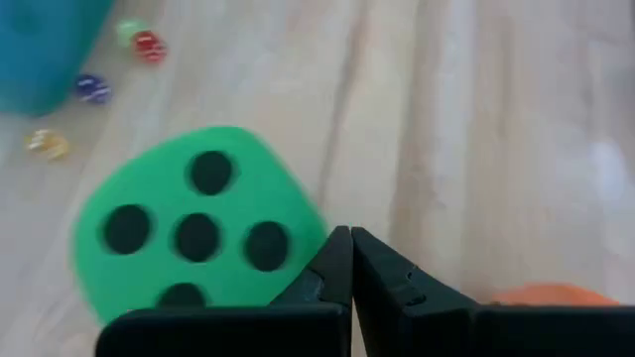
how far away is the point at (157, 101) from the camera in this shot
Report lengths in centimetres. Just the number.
21

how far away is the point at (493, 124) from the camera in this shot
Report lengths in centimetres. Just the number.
23

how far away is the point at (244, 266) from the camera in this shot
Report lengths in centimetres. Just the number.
11

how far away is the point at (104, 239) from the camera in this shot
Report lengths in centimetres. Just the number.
11

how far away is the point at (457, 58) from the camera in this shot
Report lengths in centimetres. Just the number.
24

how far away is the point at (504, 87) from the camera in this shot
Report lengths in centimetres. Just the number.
24

